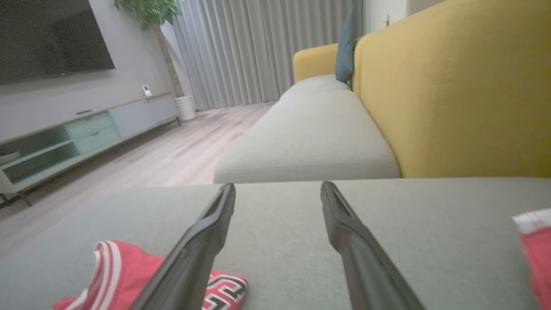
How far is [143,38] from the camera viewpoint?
118.81 inches

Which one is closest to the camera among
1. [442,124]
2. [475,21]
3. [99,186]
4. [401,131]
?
[475,21]

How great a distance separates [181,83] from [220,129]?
5.603 ft

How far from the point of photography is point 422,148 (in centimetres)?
48.0

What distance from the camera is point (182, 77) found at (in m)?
3.781

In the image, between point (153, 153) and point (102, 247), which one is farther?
point (153, 153)

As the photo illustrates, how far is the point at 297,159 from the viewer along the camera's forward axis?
0.611m

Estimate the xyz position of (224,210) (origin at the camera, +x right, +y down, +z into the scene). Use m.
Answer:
(-0.022, 0.023, 0.088)

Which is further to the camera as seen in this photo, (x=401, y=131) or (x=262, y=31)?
(x=262, y=31)

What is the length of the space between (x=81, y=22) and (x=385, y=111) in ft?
10.072

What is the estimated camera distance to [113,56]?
2.569 m

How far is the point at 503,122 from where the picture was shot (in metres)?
0.393

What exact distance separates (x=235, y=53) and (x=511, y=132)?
3.817 metres

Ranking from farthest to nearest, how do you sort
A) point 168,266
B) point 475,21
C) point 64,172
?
1. point 64,172
2. point 475,21
3. point 168,266

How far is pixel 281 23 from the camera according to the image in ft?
11.040

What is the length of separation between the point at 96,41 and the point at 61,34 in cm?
34.3

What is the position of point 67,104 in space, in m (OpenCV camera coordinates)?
(-2.053, -0.498, 2.060)

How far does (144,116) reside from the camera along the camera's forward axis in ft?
8.419

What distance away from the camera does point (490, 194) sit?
12.03 inches

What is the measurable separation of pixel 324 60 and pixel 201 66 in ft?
7.637

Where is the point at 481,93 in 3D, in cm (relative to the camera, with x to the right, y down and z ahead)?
(38.0, -11.4, 38.7)

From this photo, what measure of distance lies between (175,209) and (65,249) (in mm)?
204

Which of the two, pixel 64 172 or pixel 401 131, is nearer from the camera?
pixel 401 131
